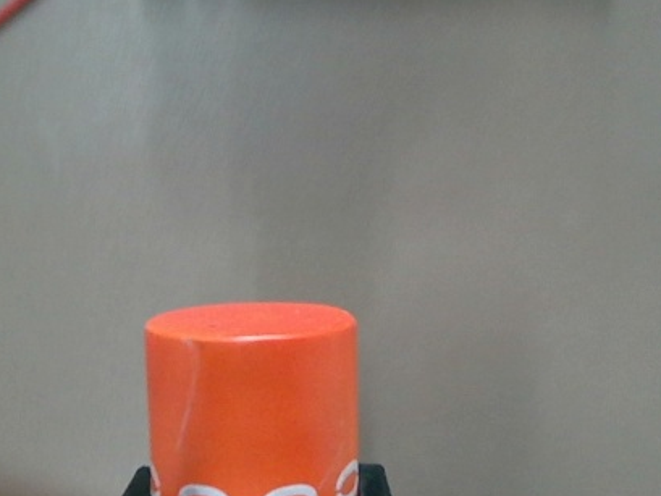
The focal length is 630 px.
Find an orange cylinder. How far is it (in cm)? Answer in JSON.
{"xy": [251, 380], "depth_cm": 11.5}
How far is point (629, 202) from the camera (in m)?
0.260
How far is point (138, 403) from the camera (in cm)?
25.3
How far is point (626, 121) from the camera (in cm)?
25.7
